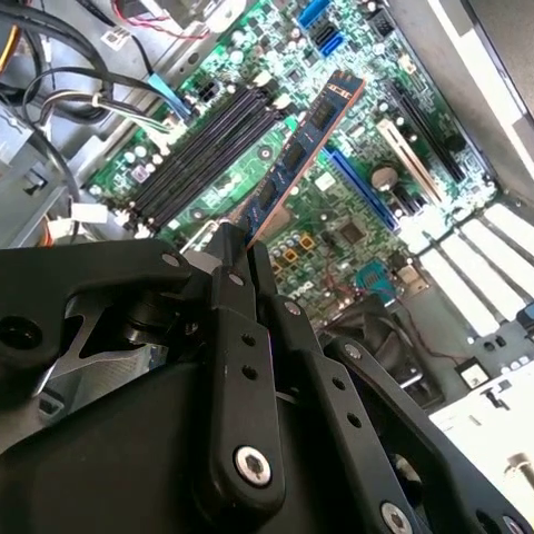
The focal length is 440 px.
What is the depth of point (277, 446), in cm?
6.9
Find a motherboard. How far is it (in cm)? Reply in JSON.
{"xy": [399, 172], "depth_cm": 35.0}
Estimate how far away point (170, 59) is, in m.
0.313
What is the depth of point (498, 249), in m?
0.333
